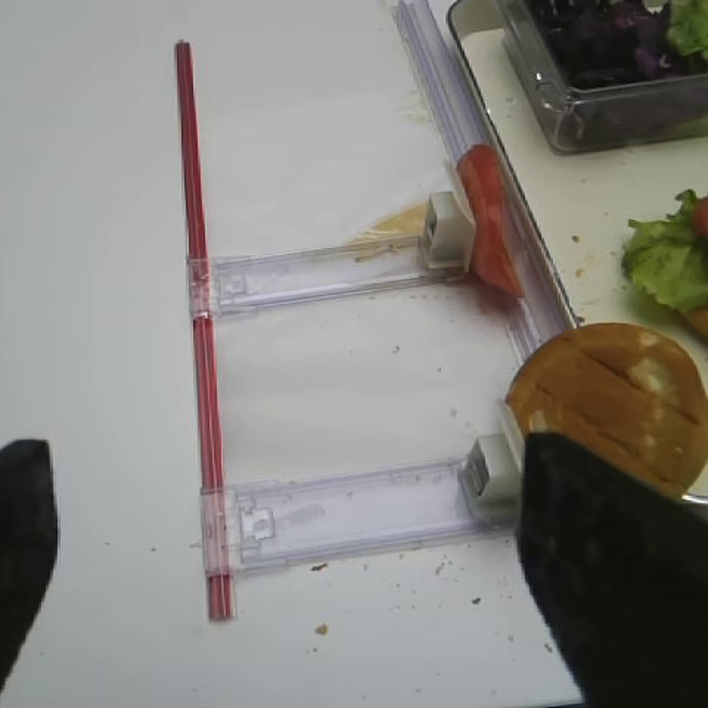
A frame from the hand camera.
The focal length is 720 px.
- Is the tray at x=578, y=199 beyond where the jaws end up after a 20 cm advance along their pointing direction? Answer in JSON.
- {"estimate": true}
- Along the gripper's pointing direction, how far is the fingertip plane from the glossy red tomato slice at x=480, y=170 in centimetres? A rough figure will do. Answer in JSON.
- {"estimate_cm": 24}
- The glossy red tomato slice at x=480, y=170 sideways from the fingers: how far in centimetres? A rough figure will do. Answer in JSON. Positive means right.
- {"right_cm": 9}
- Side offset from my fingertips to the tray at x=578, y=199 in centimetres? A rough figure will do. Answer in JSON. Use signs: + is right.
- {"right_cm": 15}
